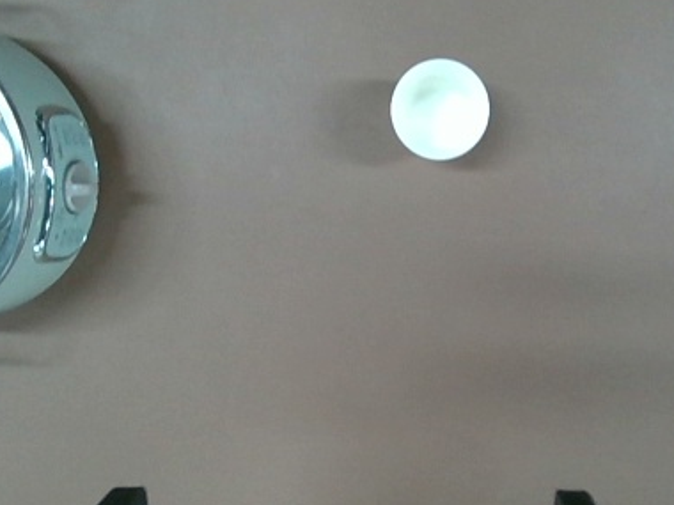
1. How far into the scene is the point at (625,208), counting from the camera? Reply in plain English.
The point at (625,208) lies at roughly 61.7cm from the camera.
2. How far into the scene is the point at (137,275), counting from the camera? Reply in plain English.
The point at (137,275) lies at roughly 64.9cm from the camera.
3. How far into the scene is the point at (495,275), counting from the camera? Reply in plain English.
The point at (495,275) lies at roughly 63.1cm from the camera.
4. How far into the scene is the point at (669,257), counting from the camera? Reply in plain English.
The point at (669,257) lies at roughly 61.9cm from the camera.
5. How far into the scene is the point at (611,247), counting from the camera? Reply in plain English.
The point at (611,247) lies at roughly 62.1cm from the camera.
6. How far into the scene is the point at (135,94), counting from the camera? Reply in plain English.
The point at (135,94) lies at roughly 62.9cm from the camera.
